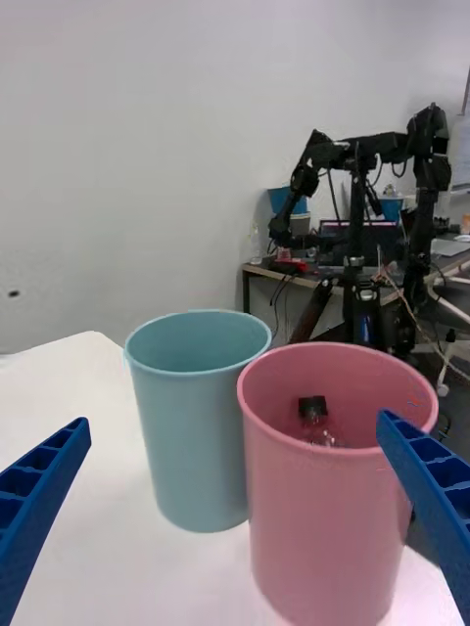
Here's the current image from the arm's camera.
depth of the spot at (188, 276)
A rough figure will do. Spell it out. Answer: Six feet
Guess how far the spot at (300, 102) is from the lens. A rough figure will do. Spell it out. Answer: Six feet
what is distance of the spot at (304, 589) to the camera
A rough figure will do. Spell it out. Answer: One foot
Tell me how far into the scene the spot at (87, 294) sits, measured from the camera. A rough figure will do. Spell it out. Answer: Five feet
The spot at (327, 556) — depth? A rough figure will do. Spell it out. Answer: One foot
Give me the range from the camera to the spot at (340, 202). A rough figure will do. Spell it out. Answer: Eight feet
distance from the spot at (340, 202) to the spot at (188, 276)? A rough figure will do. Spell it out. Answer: Four feet
